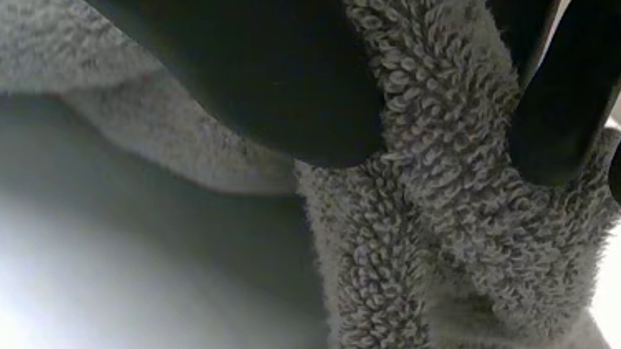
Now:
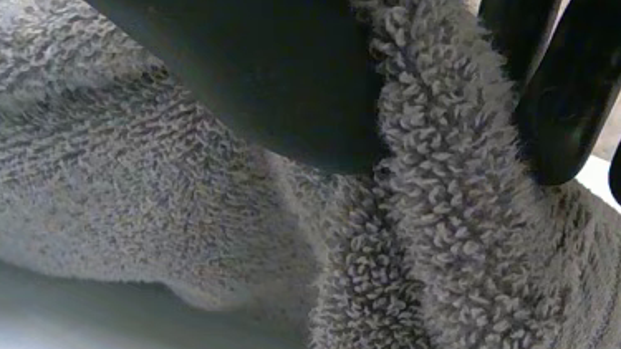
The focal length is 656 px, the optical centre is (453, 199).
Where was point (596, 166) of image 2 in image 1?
out of view
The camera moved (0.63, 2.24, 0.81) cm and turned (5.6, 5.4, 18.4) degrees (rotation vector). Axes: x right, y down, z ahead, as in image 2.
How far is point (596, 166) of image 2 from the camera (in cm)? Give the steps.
Same point in image 1: out of view, so can't triangulate
Estimated depth: about 68.1 cm
